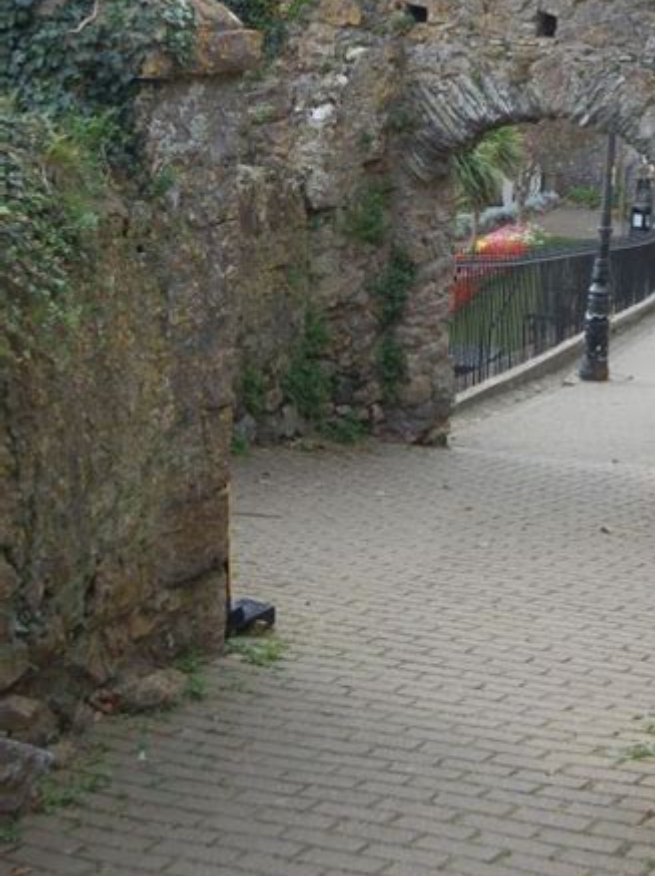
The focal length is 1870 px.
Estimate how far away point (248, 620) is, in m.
8.402
